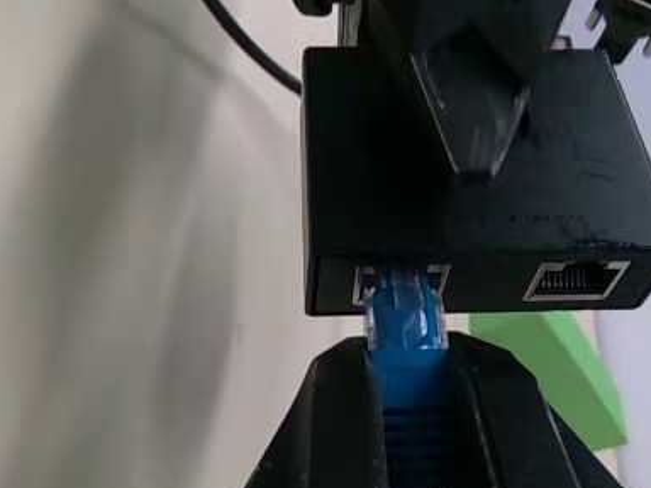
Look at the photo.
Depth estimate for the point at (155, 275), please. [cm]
Close to 20.2 cm.
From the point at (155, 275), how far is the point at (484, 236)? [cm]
Roughly 12.3 cm in a straight line.
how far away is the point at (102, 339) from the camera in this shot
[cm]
It's roughly 17.5 cm from the lens.
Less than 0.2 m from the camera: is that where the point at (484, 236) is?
yes
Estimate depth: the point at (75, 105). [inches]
Around 7.8 in.
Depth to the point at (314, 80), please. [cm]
12.2 cm from the camera.
